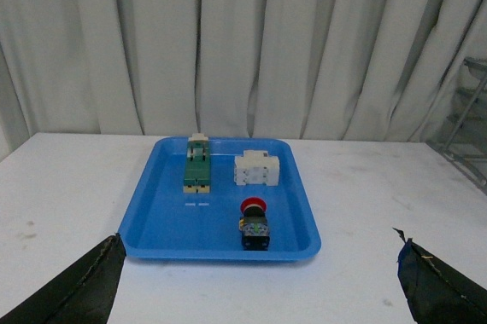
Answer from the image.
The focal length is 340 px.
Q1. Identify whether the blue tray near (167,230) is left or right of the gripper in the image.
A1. left

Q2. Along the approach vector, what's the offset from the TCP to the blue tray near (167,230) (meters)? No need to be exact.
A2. approx. 0.31 m

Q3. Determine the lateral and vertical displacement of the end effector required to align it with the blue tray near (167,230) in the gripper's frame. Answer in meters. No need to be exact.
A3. left by 0.09 m; down by 0.26 m

